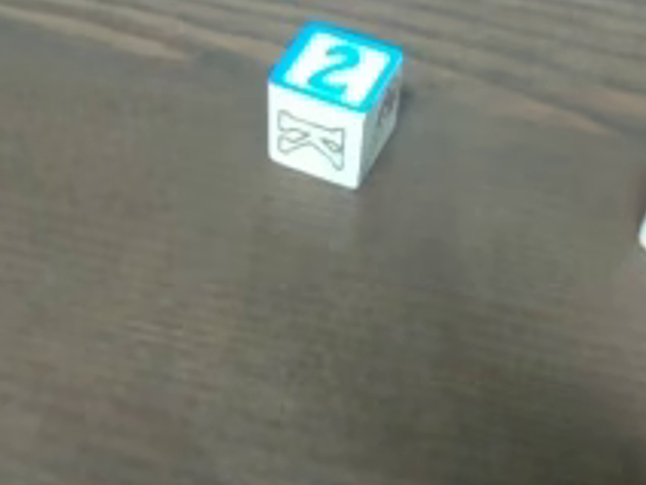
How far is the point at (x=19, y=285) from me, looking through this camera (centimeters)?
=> About 25.9 centimeters from the camera.
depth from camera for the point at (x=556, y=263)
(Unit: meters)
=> Somewhere near 0.268 meters.
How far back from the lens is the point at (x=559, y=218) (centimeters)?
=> Looks like 27.9 centimeters.
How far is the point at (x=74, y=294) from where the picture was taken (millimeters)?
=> The point at (x=74, y=294) sits about 258 millimeters away.
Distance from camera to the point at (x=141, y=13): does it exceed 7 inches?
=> yes
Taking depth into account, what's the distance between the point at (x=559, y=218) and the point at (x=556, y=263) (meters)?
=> roughly 0.017 meters
